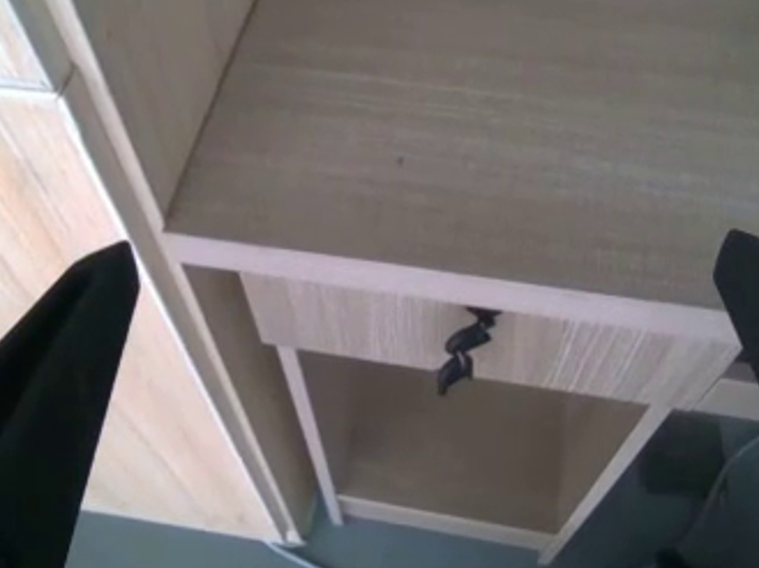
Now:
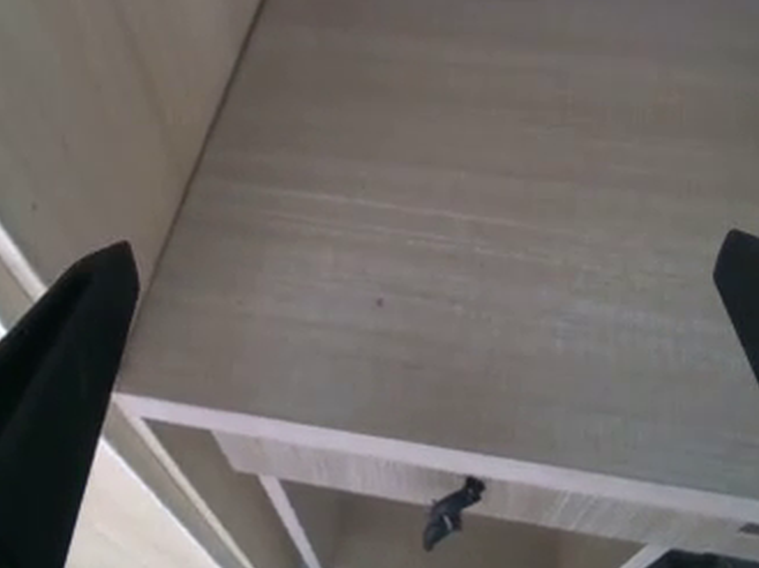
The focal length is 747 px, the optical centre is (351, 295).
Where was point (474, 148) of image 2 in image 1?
[483, 37]
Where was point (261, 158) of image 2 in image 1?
[291, 45]
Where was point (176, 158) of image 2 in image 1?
[216, 38]
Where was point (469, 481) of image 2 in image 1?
[481, 315]
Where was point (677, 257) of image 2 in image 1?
[666, 124]
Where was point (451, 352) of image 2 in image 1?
[465, 199]
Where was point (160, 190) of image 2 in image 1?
[203, 63]
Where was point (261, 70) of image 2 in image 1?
out of view
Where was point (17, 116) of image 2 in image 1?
out of view
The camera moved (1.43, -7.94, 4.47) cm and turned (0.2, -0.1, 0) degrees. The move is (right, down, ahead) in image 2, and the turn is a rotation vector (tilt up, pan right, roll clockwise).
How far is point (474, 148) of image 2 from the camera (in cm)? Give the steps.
Same point in image 1: (483, 37)
Lens distortion: small
Corrected for the turn = (483, 37) rotated by (-0.2, 0.1, 0) degrees = (484, 40)
Parallax in y = 40 - 148 = -108 px
Pixels from centre = 40 - 295 = -255 px
Depth = (focal length × move down - pixels from centre × move ahead) / parallax = (747 × (-7.94) - (-255) × 4.47) / (-108) = (-5931.18 - (-1139.85)) / (-108) = -4791.33 / (-108) = 44.4 cm
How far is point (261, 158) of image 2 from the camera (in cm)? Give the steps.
Same point in image 1: (291, 45)
Lens distortion: small
Corrected for the turn = (291, 45) rotated by (-0.2, 0.1, 0) degrees = (292, 48)
Parallax in y = 48 - 158 = -110 px
Pixels from centre = 48 - 295 = -247 px
Depth = (focal length × move down - pixels from centre × move ahead) / parallax = (747 × (-7.94) - (-247) × 4.47) / (-110) = (-5931.18 - (-1104.09)) / (-110) = -4827.09 / (-110) = 43.9 cm
